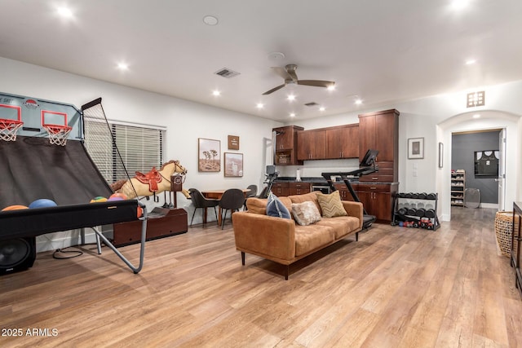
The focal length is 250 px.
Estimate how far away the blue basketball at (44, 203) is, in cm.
233.8
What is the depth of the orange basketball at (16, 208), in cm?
217.1
